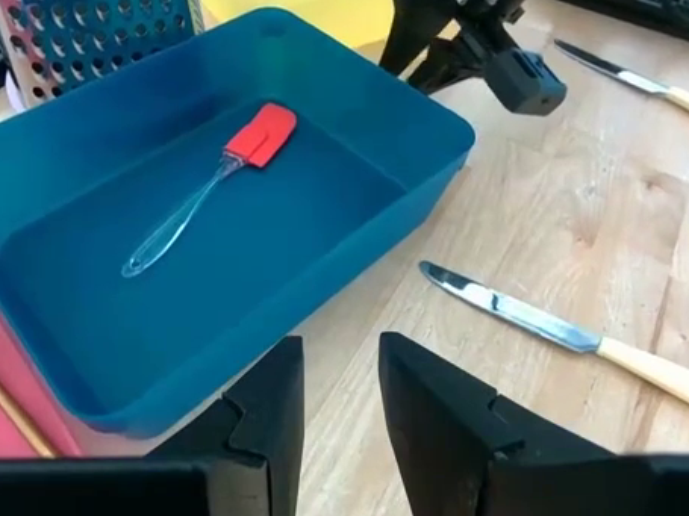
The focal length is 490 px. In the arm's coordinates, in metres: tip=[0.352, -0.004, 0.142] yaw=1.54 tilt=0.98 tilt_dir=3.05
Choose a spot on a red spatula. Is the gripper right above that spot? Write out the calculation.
Red spatula: pixel (255, 144)
Where the gripper would land: (286, 490)
Offset right in the picture ≈ -0.025 m
Offset up in the picture ≈ 0.221 m
Picture right, in the arm's axes = (cos(yaw), sin(yaw)) = (cos(1.54), sin(1.54)) = (0.031, 1.000)
Picture up, in the arm's axes = (-sin(yaw), cos(yaw)) = (-1.000, 0.031)
Move = offset right * picture right + offset up * picture up = -0.025 * (0.031, 1.000) + 0.221 * (-1.000, 0.031) = (-0.222, -0.018) m
Goal = tip + move = (0.352, -0.004) + (-0.222, -0.018) = (0.130, -0.022) m
Length of the move = sqrt((-0.222)^2 + (-0.018)^2) = 0.223 m
Lined up (within 0.02 m)? 0.223 >= 0.02, so no
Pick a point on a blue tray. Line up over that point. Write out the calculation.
Blue tray: pixel (50, 191)
Where the gripper would land: (286, 490)
Offset right in the picture ≈ -0.154 m
Offset up in the picture ≈ 0.174 m
Picture right, in the arm's axes = (cos(yaw), sin(yaw)) = (cos(1.54), sin(1.54)) = (0.031, 1.000)
Picture up, in the arm's axes = (-sin(yaw), cos(yaw)) = (-1.000, 0.031)
Move = offset right * picture right + offset up * picture up = -0.154 * (0.031, 1.000) + 0.174 * (-1.000, 0.031) = (-0.179, -0.149) m
Goal = tip + move = (0.352, -0.004) + (-0.179, -0.149) = (0.173, -0.153) m
Length of the move = sqrt((-0.179)^2 + (-0.149)^2) = 0.233 m
Already lined up (within 0.02 m)? 0.233 >= 0.02, so no
